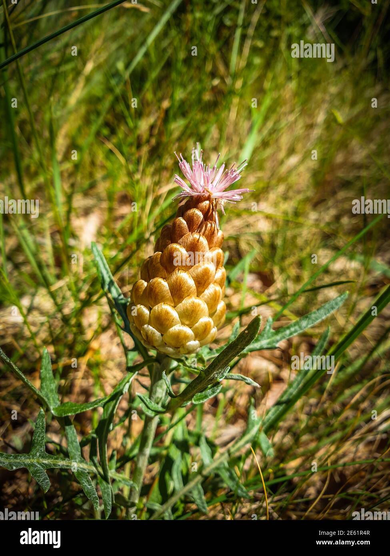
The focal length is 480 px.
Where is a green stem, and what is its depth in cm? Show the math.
Position in the image: (149, 430)
Edge pixels: (131, 512), (165, 357)
Size in pixels = sqrt((165 - 131)^2 + (512 - 357)^2) = 159 px
Actual size ≈ 5.0 cm
Depth = focal length * actual size / size in pixels = 480 * 5.0 / 159 = 15.1 cm
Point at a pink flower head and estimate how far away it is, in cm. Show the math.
Position in the image: (209, 179)
Edge pixels: (180, 169), (252, 190)
Size in pixels = sqrt((252 - 180)^2 + (190 - 169)^2) = 75 px
Actual size ≈ 2.0 cm
Depth = focal length * actual size / size in pixels = 480 * 2.0 / 75 = 12.8 cm
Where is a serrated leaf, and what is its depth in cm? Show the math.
Position in the image: (77, 460)
Edge pixels: (65, 418), (95, 509)
Size in pixels = sqrt((95 - 65)^2 + (509 - 418)^2) = 96 px
Actual size ≈ 2.8 cm
Depth = focal length * actual size / size in pixels = 480 * 2.8 / 96 = 14.0 cm
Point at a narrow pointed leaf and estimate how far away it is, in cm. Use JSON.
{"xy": [242, 379], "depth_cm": 12.7}
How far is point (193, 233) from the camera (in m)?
0.129
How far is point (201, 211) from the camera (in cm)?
13.0
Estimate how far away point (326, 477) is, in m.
0.208
